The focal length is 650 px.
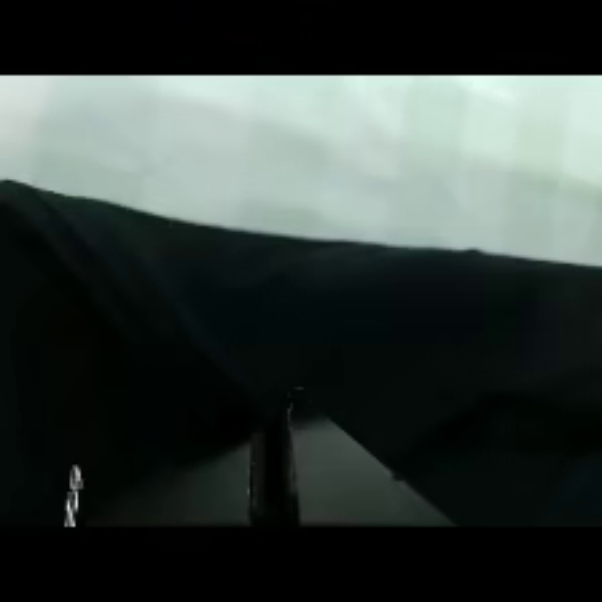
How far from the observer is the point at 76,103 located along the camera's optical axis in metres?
0.22

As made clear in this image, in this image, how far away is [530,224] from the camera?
0.34m

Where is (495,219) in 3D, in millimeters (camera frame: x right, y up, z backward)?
(111, 48, -332)

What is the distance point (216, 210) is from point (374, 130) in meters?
0.09

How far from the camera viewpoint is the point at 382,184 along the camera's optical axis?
0.29m

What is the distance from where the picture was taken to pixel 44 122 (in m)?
0.22

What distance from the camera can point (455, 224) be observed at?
318mm

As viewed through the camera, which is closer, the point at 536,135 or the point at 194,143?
the point at 194,143

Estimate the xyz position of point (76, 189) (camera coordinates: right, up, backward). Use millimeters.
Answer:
(-71, 43, -226)

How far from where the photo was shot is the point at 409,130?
0.30 m

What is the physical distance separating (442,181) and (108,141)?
0.16 metres

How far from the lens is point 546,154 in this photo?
0.34 metres

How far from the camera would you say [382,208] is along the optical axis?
0.966 ft

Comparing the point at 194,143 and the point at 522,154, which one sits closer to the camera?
the point at 194,143

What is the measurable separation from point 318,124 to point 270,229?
0.05 meters

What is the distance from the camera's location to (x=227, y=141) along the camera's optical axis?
0.25 m

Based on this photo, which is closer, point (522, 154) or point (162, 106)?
point (162, 106)

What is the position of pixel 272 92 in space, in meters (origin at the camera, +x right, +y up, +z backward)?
(-0.003, 0.089, -0.262)

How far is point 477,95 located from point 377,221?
0.09 m

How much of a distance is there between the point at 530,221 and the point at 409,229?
0.08 meters

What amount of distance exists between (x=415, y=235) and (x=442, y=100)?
65mm
